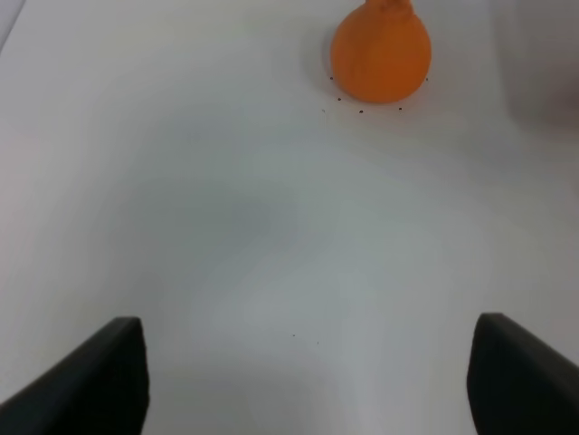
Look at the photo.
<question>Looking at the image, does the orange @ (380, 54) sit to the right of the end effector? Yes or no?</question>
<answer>Yes</answer>
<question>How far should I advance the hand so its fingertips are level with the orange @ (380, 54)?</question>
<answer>33.9cm</answer>
